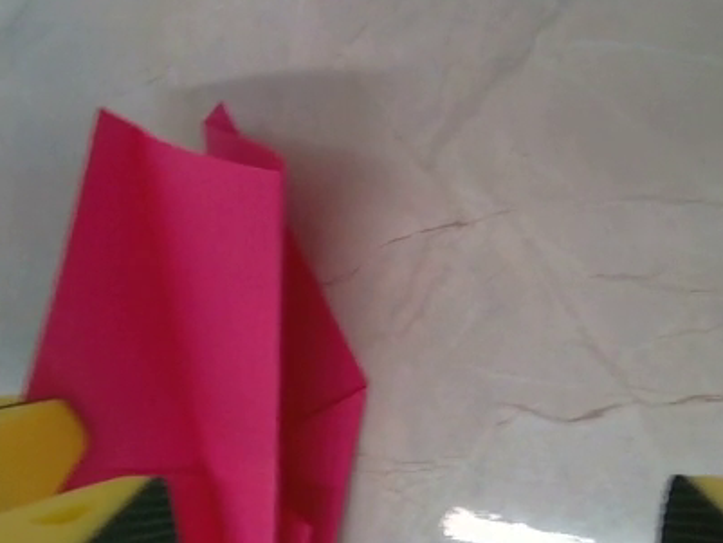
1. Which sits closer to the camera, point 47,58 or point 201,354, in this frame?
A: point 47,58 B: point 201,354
B
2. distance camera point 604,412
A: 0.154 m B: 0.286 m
A
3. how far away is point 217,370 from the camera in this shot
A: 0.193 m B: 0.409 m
A
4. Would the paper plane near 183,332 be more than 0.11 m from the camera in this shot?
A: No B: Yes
B
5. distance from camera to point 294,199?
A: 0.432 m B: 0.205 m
B
